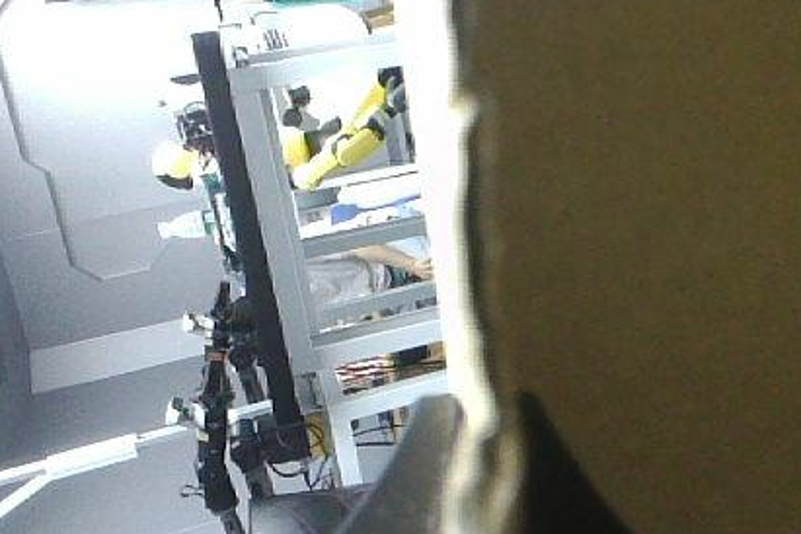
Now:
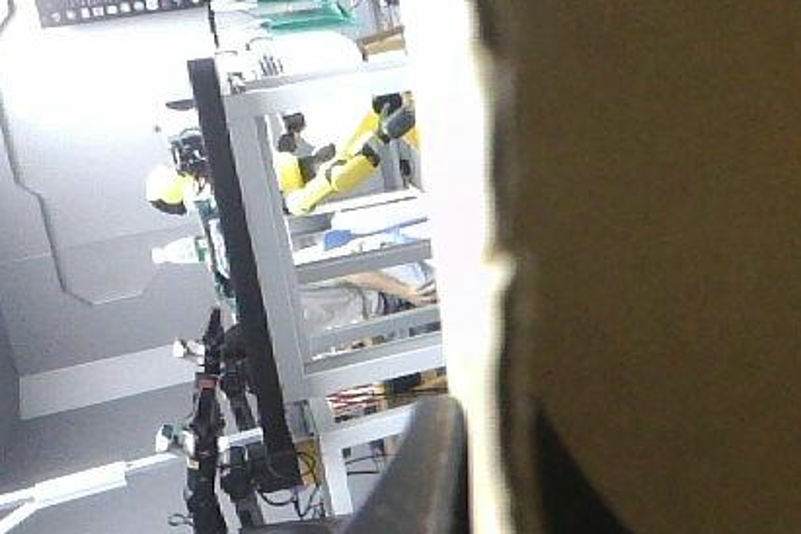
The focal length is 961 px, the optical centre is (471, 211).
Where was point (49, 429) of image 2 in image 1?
[61, 403]
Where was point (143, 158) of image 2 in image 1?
[149, 133]
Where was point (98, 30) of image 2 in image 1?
[102, 4]
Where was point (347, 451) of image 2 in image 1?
[356, 423]
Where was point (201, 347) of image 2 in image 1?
[210, 321]
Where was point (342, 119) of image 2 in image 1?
[347, 93]
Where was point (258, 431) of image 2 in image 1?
[267, 404]
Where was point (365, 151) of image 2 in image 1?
[371, 124]
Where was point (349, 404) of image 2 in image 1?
[357, 376]
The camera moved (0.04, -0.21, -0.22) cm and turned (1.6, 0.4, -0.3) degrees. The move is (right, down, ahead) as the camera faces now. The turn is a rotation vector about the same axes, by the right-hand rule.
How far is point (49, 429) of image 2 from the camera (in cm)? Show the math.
Match in image 1: (61, 403)
Lens distortion: small
Without the rotation = (61, 403) rotated by (-1.6, -0.4, 0.3) degrees = (49, 430)
Parallax in y = 430 - 429 = 1 px, too small to triangulate
Estimated depth ≈ 555.3 cm
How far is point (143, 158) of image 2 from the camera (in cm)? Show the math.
Match in image 1: (149, 133)
Lens distortion: small
Without the rotation = (149, 133) rotated by (-1.6, -0.4, 0.3) degrees = (142, 158)
Parallax in x = 142 - 143 = -1 px, too small to triangulate
Estimated depth ≈ 573.3 cm
